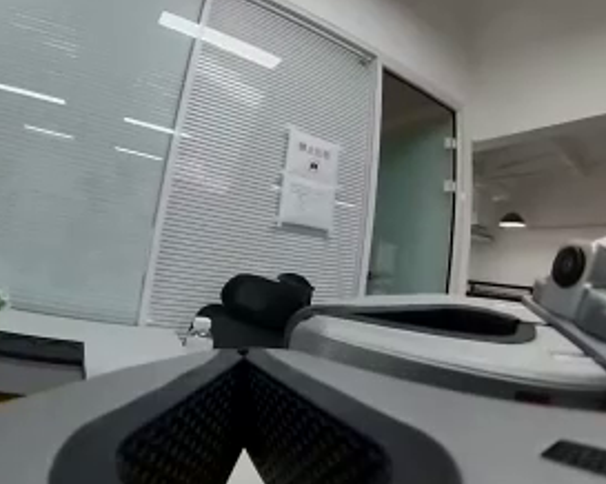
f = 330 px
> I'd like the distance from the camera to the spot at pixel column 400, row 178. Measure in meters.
2.607 m
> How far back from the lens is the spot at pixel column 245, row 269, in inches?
58.7 in
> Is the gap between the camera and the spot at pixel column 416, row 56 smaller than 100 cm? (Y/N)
N
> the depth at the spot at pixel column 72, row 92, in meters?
1.015 m
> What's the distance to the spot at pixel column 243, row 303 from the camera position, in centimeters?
117.5 cm
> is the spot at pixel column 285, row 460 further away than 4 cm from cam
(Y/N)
Y
